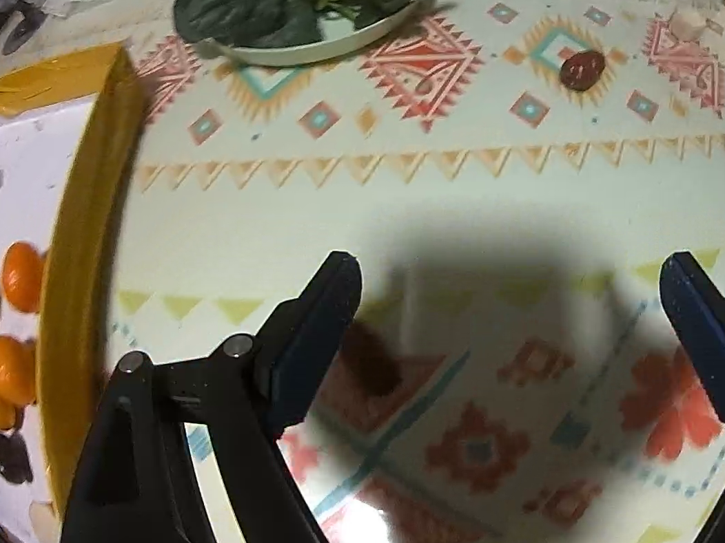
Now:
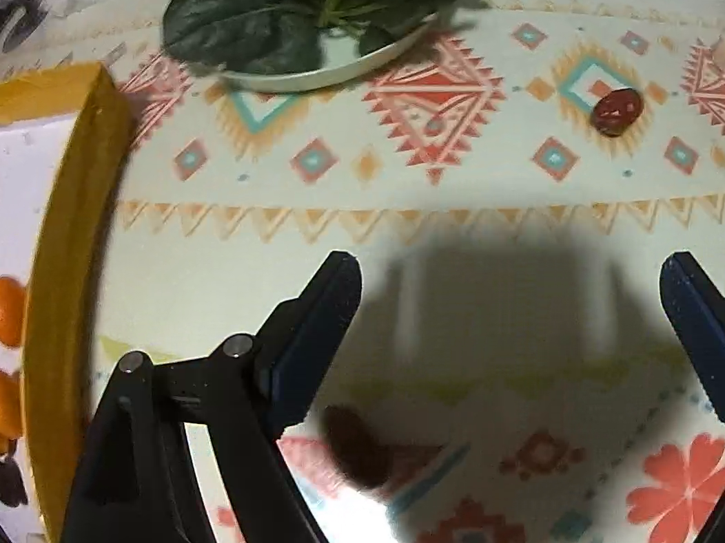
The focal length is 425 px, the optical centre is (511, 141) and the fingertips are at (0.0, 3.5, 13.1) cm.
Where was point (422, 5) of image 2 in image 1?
out of view
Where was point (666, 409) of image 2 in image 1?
[648, 318]
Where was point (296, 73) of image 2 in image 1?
[302, 45]
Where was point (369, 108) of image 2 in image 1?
[365, 75]
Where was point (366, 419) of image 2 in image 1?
[374, 332]
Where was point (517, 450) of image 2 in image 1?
[513, 358]
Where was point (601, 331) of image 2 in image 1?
[581, 253]
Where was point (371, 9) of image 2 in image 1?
out of view
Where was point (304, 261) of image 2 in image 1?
[314, 203]
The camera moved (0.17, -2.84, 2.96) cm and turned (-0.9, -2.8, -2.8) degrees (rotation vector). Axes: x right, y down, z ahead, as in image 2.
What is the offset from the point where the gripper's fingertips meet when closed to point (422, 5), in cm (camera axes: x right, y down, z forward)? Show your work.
In image 1: out of view, so can't triangulate
Depth by eye ~ 19.8 cm
Right of the camera ~ -4.4 cm
Down from the camera ~ -6.7 cm
From the fingertips = (right, down, depth) - fingertips = (-4.4, -6.7, 19.8) - (0.0, 3.5, 13.1) = (-4.4, -10.2, 6.7) cm
Between the fingers? no
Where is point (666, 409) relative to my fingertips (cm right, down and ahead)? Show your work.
In image 1: (648, 318)
Lens distortion: too large to triangulate
Depth by eye ~ 13.6 cm
Right of the camera ~ 6.2 cm
Down from the camera ~ 10.7 cm
From the fingertips = (right, down, depth) - fingertips = (6.2, 10.7, 13.6) - (0.0, 3.5, 13.1) = (6.2, 7.2, 0.5) cm
Between the fingers? no
